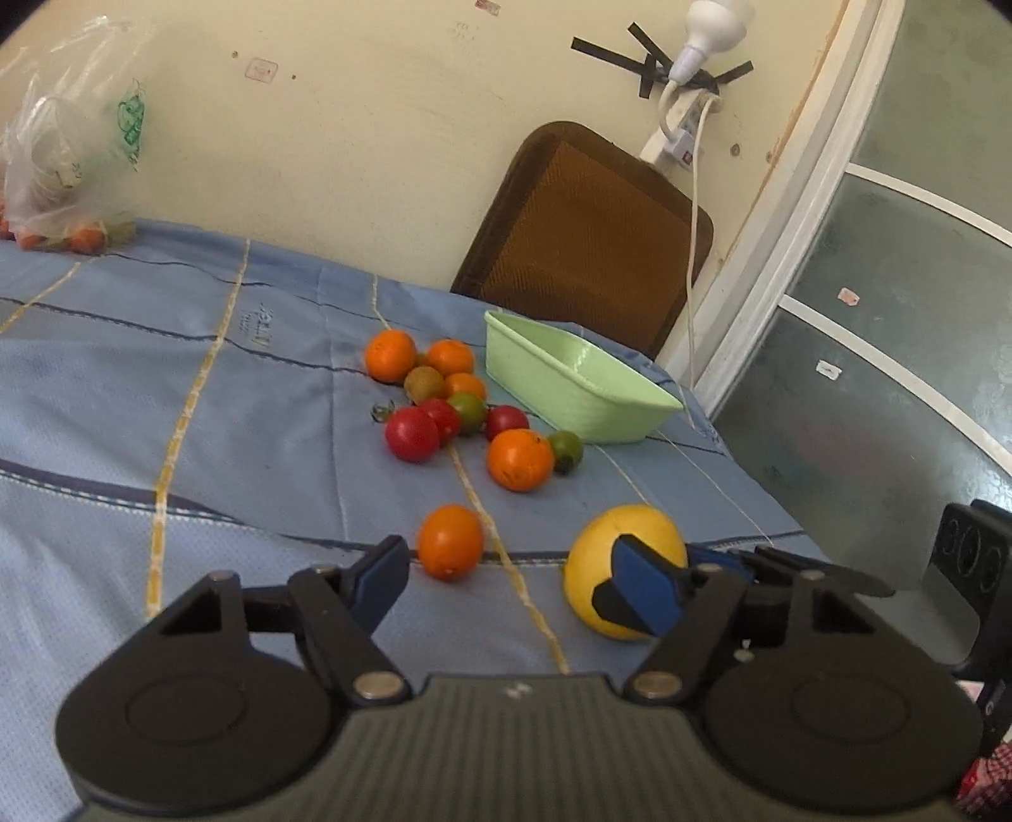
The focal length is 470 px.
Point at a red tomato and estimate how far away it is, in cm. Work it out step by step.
Position in the image: (412, 435)
Edge pixels: (393, 414), (430, 457)
Size in the image = √((430 - 393)² + (457 - 414)²) = 57 px
Actual size ≈ 3.1 cm
Depth = focal length × actual size / size in the image = 470 × 3.1 / 57 = 25.6 cm
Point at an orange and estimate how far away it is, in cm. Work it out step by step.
Position in the image: (518, 458)
Edge pixels: (486, 460), (553, 460)
Size in the image = 553 - 486 = 67 px
Actual size ≈ 4.0 cm
Depth = focal length × actual size / size in the image = 470 × 4.0 / 67 = 28.1 cm
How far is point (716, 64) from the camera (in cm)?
50.6
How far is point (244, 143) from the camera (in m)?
0.372
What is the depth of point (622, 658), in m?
0.201
